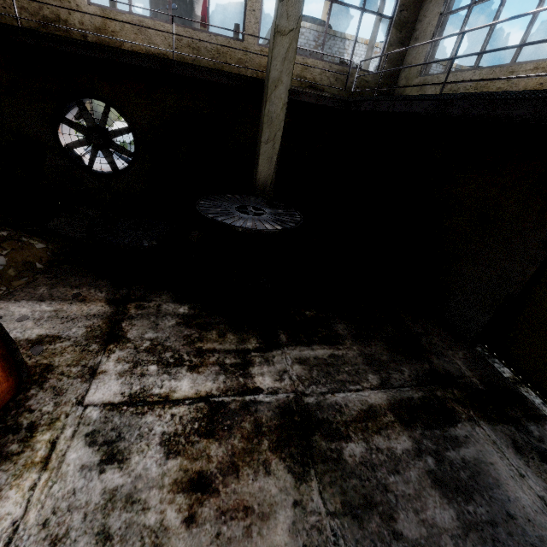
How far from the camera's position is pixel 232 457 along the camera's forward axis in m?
3.16

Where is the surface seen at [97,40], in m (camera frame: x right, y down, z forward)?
(-4.41, -5.82, 6.84)

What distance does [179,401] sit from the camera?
3645 mm

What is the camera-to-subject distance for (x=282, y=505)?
2.85 metres

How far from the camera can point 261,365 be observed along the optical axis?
4.38 metres

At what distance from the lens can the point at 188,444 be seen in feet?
10.5

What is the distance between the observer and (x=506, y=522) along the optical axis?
120 inches

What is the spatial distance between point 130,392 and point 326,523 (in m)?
2.76

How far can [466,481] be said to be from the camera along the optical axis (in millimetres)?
3354

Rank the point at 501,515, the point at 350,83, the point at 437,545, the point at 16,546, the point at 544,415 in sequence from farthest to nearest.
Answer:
the point at 350,83, the point at 544,415, the point at 501,515, the point at 437,545, the point at 16,546

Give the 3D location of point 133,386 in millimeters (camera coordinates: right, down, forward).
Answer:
(-1900, 1540, 3719)

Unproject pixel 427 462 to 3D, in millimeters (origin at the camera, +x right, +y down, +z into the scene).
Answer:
(1960, 2405, 3475)

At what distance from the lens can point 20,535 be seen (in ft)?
7.78

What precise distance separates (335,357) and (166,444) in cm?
288

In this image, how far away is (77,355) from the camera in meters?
3.99

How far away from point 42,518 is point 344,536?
9.33 ft

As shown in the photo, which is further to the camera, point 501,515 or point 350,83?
point 350,83

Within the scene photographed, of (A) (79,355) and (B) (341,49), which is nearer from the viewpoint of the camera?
(A) (79,355)

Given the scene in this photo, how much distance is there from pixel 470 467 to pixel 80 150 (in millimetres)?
11841

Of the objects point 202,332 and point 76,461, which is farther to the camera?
point 202,332

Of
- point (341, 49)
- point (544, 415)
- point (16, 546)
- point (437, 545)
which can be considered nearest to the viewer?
point (16, 546)

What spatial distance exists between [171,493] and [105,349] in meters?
2.32

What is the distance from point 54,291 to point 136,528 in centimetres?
432
